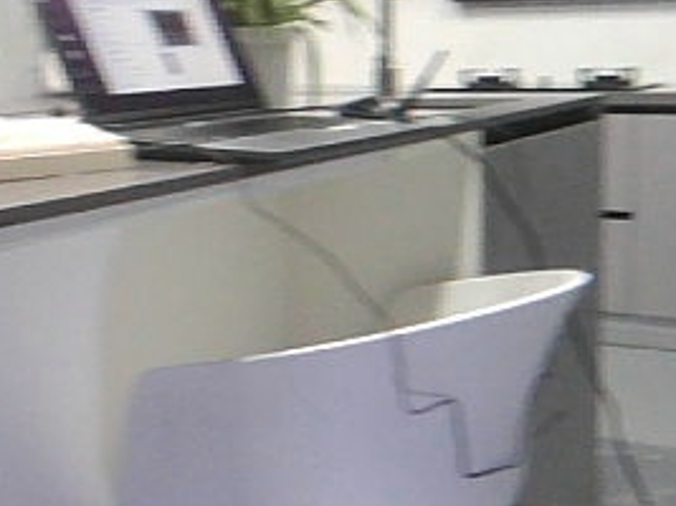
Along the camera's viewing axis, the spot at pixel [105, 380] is 4.8 feet out.
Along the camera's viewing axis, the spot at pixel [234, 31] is 5.4 feet out.
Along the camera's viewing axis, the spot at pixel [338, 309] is 5.5 feet out.
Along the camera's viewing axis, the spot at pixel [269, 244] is 5.6 feet out.
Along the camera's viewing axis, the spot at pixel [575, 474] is 7.7 feet out.
